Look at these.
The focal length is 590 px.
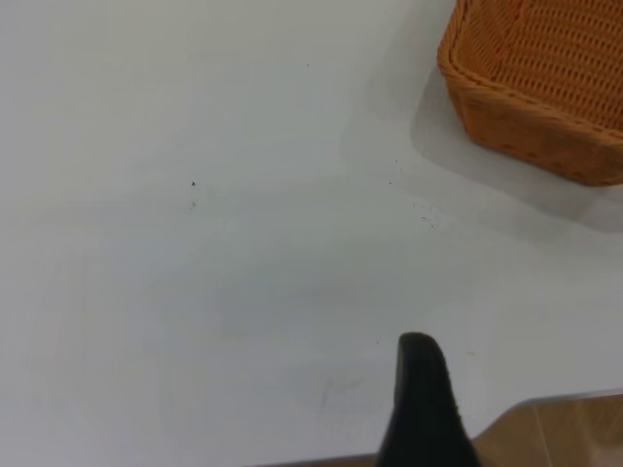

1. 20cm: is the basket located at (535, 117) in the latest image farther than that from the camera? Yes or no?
Yes.
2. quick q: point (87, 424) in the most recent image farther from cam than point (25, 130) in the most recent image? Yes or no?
No.
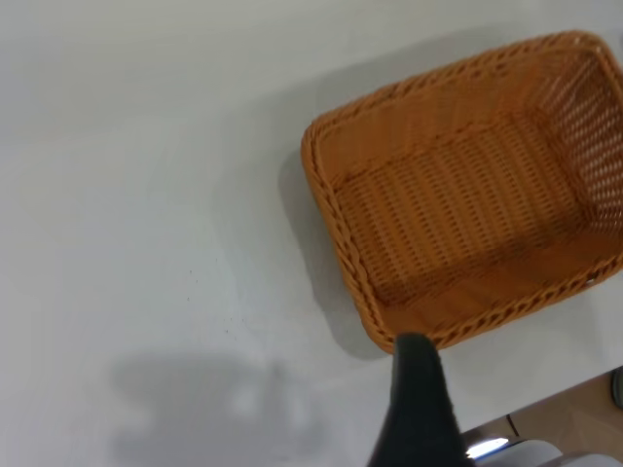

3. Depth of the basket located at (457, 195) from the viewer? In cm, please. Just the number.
55.7
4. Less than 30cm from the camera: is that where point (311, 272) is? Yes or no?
No.
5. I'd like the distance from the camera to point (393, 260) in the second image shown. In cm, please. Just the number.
53.3
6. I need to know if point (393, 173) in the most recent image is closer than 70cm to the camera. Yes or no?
Yes.
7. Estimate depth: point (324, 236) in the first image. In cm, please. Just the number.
48.1
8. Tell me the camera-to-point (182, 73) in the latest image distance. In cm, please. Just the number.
54.7
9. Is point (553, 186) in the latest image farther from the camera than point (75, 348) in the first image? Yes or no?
Yes.
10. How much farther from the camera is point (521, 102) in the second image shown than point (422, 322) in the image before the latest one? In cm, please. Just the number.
13.0
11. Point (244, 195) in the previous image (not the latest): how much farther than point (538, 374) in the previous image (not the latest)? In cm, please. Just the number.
7.6
